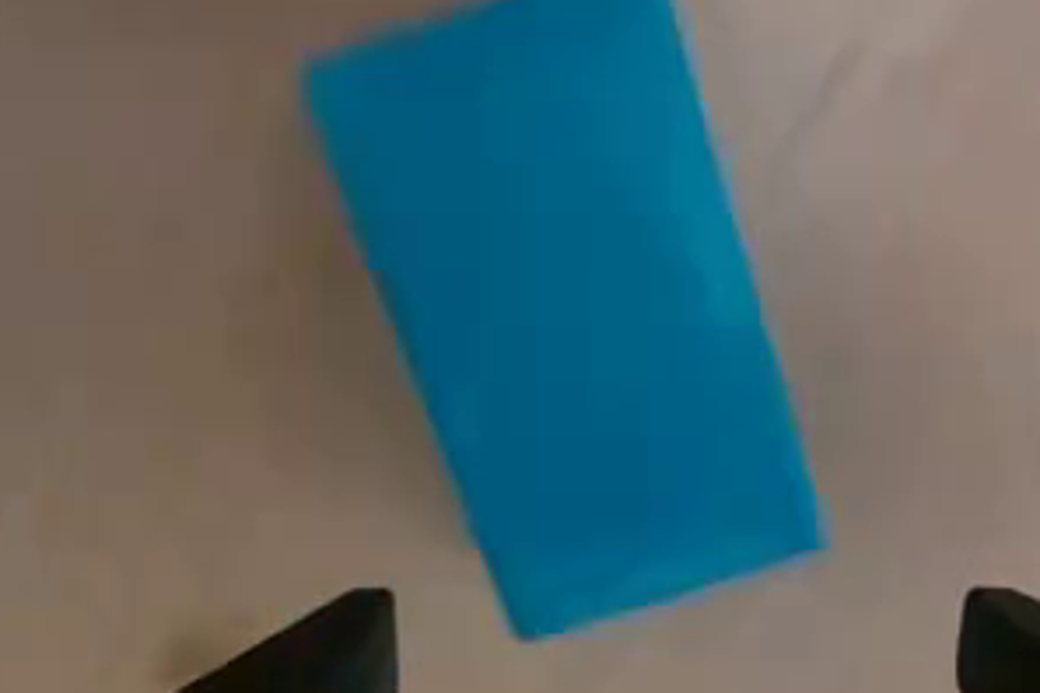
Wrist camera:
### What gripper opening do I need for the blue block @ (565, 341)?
About 3.4 cm across.

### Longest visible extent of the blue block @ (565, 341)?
Maybe 6.1 cm.

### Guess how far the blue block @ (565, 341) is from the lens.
Maybe 11.1 cm.

